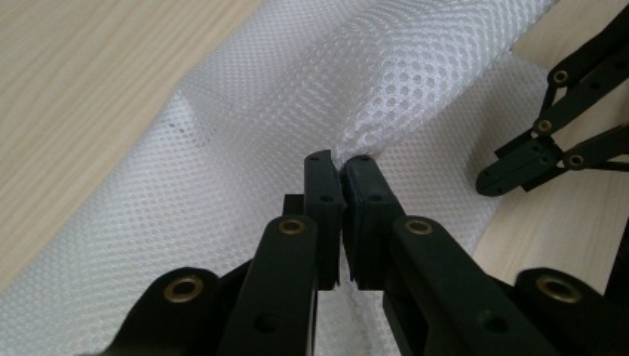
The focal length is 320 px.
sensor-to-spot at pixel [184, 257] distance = 6.9 inches
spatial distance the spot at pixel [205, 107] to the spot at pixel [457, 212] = 6.4 inches
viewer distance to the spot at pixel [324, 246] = 3.3 inches
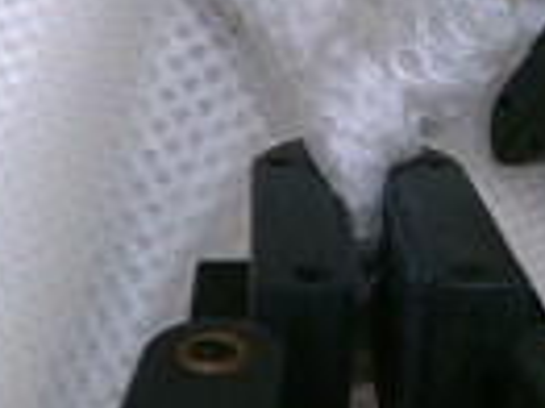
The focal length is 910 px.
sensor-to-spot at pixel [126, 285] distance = 6.3 inches
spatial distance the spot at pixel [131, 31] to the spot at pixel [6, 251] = 1.9 inches
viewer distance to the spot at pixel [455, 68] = 3.9 inches
